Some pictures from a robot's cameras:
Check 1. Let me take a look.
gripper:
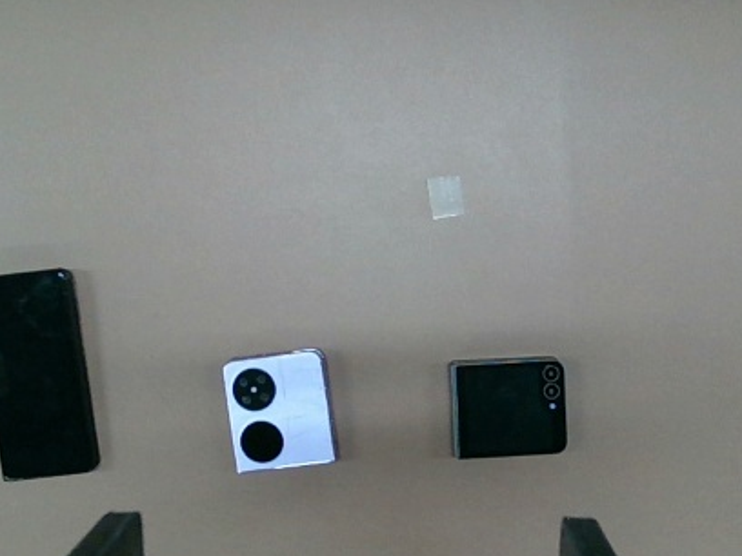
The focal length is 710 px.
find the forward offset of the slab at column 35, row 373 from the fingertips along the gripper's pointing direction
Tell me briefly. Roughly 0.357 m.
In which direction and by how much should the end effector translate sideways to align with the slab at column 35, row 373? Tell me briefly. 0.262 m to the left or so.
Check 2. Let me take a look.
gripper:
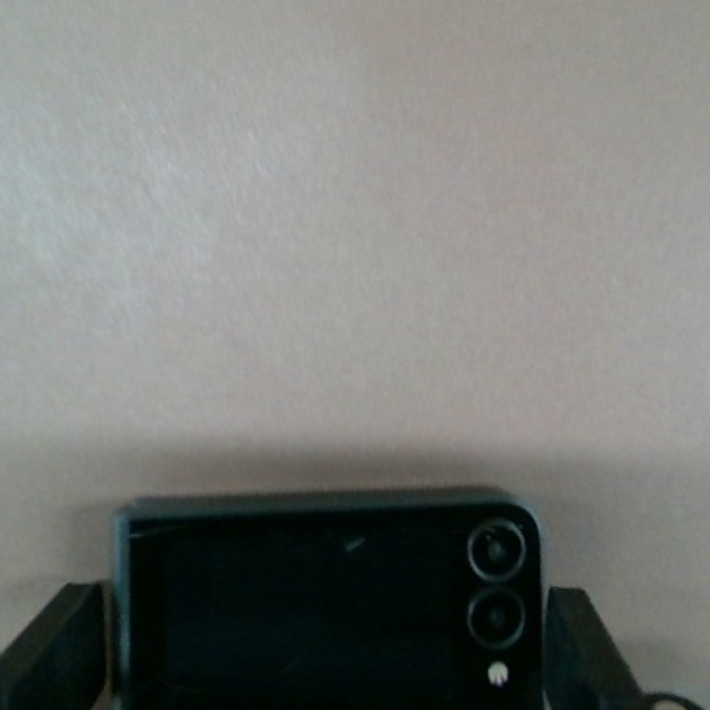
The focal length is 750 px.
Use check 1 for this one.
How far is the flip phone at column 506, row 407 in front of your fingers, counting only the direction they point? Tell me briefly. Roughly 0.347 m ahead of the tips.
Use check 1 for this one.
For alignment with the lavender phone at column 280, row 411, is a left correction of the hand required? Yes
